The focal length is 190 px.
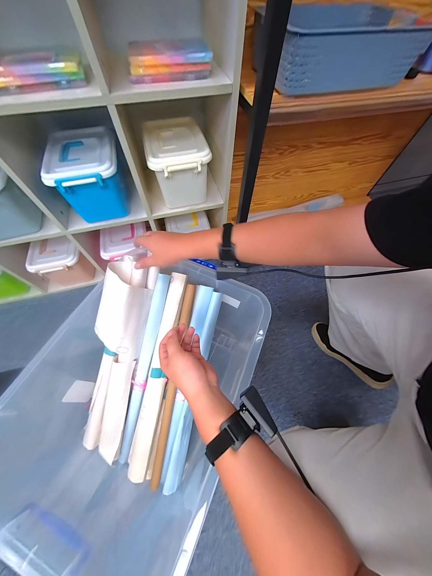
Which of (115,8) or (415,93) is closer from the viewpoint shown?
(415,93)

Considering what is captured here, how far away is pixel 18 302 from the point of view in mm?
914

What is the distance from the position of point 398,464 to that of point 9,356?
1274 mm

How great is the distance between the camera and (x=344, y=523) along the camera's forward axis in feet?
0.815

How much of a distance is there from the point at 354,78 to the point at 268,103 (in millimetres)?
212

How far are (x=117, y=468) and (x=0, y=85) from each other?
3.595 ft

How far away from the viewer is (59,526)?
1.213ft

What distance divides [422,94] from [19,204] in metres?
1.183

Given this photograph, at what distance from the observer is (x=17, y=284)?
0.845 metres

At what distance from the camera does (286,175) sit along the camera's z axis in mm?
936

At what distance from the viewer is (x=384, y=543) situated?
0.231 metres

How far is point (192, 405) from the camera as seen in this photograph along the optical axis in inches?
11.74

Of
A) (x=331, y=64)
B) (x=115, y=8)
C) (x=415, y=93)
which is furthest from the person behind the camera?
(x=115, y=8)

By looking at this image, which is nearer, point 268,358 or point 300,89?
point 300,89

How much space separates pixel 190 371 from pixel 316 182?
3.765 ft

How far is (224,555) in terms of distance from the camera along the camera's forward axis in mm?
558

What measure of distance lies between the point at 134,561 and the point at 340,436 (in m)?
0.600

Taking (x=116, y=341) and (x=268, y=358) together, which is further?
(x=268, y=358)

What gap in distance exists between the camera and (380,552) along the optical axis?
0.227 meters

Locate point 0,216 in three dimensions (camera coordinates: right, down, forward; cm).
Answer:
(-65.7, -21.7, 58.1)

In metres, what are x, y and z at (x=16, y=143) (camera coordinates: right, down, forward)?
(-0.567, -0.410, 0.540)

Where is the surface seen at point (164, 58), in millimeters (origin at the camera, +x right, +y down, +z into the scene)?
(-115, -512, 425)

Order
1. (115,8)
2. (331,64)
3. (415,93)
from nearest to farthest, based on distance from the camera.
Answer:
(331,64), (415,93), (115,8)
